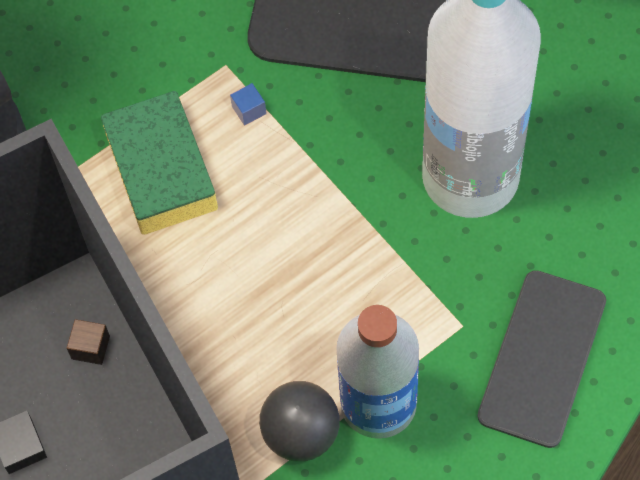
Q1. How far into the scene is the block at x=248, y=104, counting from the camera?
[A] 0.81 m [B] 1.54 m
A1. B

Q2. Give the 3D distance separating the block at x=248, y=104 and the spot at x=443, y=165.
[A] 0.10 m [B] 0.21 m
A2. B

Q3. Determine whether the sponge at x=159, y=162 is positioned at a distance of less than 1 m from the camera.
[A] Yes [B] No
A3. B

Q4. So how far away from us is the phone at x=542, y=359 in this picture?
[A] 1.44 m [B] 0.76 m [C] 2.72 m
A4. A

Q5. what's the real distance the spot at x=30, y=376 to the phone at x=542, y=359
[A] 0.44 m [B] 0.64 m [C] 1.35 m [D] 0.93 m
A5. A

